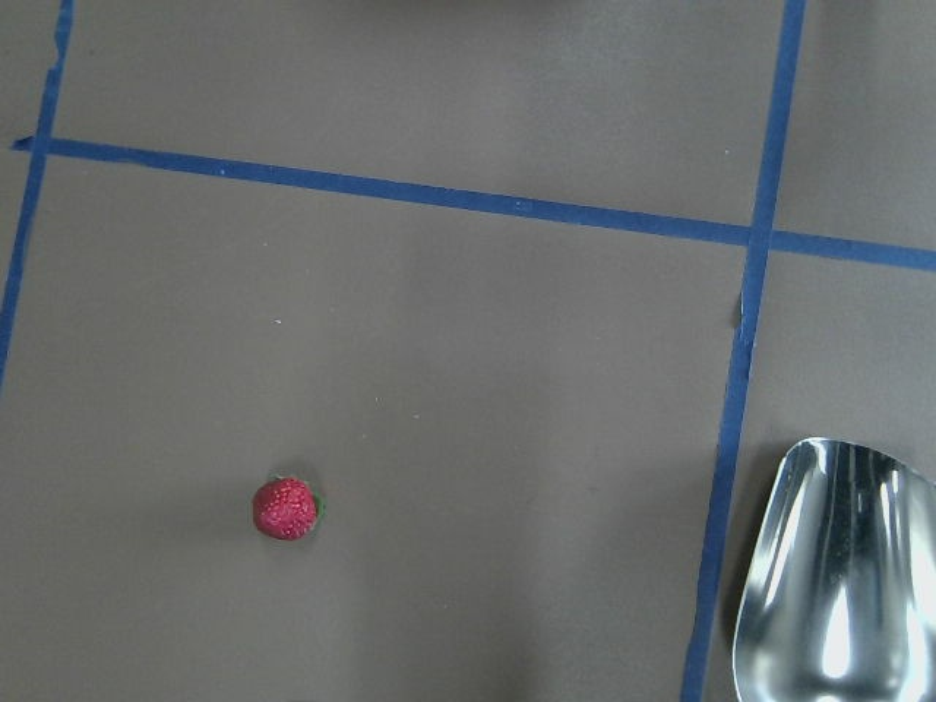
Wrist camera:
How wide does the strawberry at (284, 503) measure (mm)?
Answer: approx. 31 mm
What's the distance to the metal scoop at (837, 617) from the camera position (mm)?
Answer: approx. 311 mm
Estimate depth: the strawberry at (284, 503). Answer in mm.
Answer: approx. 334 mm
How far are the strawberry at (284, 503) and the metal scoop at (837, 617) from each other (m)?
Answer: approx. 0.266 m
